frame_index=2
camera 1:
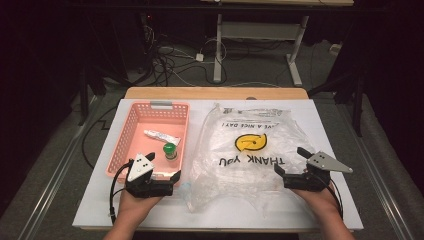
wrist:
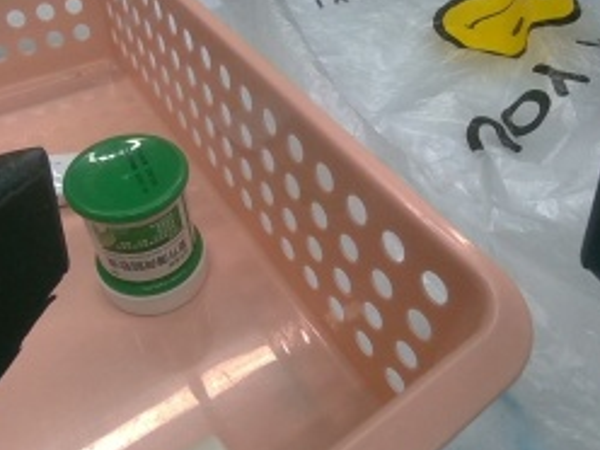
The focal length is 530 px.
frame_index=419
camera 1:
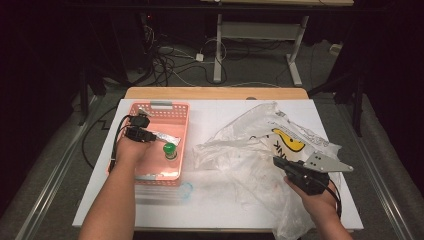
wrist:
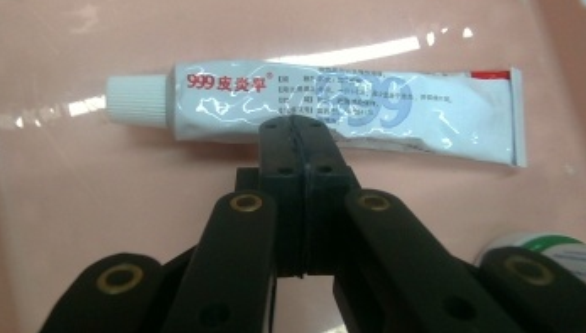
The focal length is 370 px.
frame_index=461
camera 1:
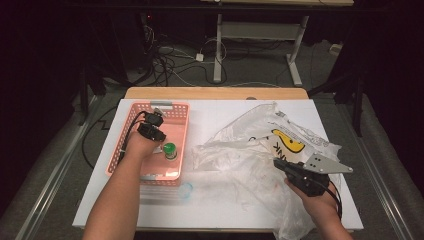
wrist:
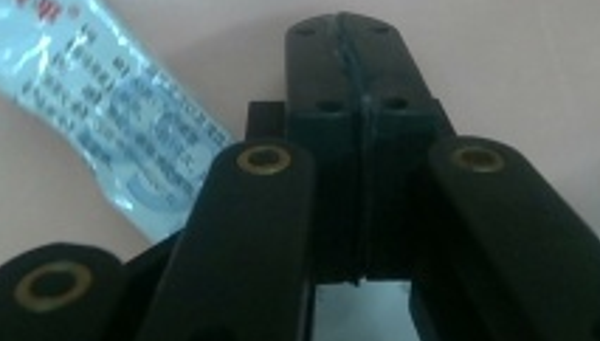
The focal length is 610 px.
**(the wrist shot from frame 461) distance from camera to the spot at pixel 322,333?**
Approximately 11.2 cm

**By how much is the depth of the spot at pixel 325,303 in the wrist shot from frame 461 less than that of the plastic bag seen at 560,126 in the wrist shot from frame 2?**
16.1 cm

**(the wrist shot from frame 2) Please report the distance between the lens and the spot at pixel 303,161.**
Approximately 15.8 cm

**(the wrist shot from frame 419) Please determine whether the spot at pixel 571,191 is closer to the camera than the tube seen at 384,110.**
Nope

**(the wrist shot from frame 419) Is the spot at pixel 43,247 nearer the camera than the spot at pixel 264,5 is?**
Yep

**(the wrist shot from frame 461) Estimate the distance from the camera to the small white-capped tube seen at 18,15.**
Approximately 9.8 cm

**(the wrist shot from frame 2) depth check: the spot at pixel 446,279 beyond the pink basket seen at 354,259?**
Nope

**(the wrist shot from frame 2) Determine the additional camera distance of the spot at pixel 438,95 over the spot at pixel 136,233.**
Approximately 12.4 cm

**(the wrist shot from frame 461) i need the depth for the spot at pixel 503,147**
Approximately 7.7 cm

